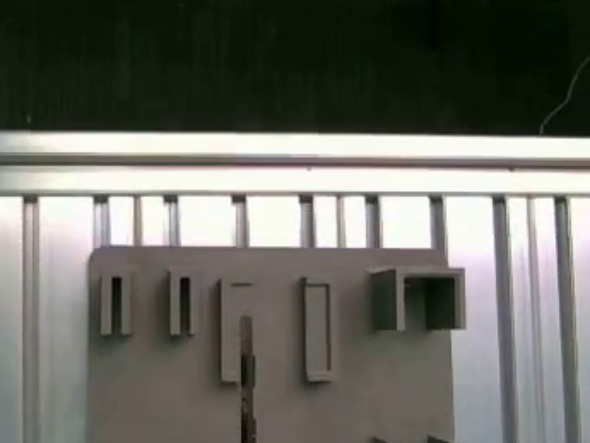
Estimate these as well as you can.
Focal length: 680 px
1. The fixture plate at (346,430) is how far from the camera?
Roughly 38.1 cm
